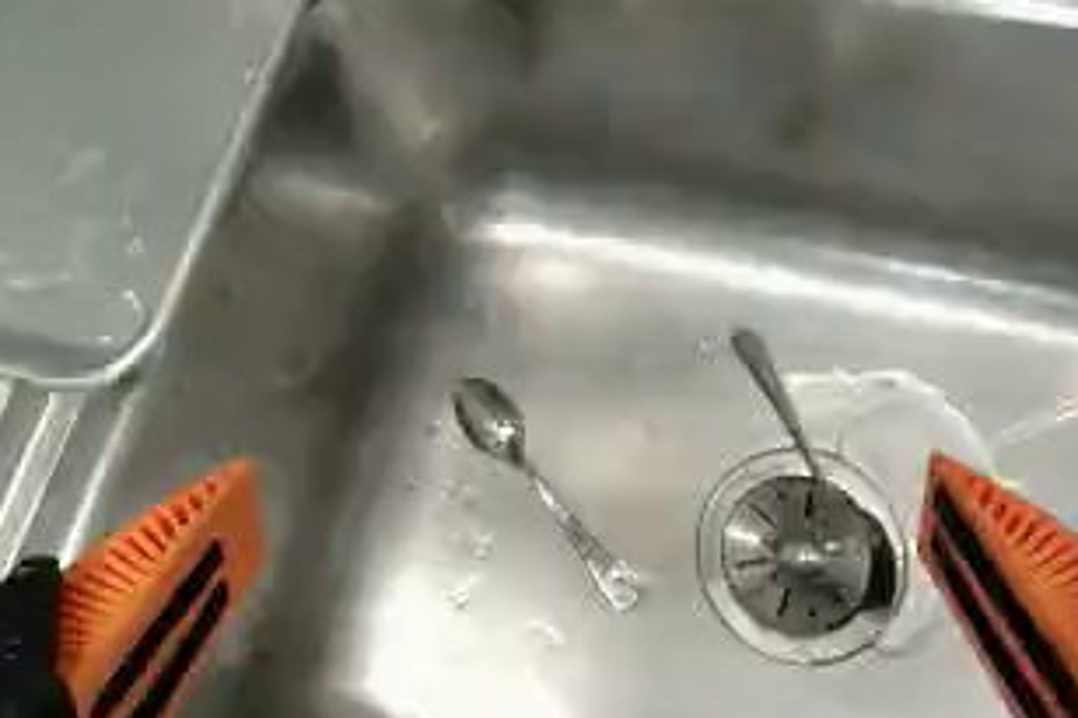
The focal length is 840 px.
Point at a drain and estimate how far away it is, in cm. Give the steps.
Position in the image: (806, 569)
Endpoints: (803, 467), (803, 663)
Size in the image = 663 - 467 = 196 px
Actual size ≈ 10.3 cm
Depth = focal length × actual size / size in the image = 840 × 10.3 / 196 = 44.1 cm
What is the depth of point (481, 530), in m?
0.473
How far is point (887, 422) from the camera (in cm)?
47.5
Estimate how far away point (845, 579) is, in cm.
45.6
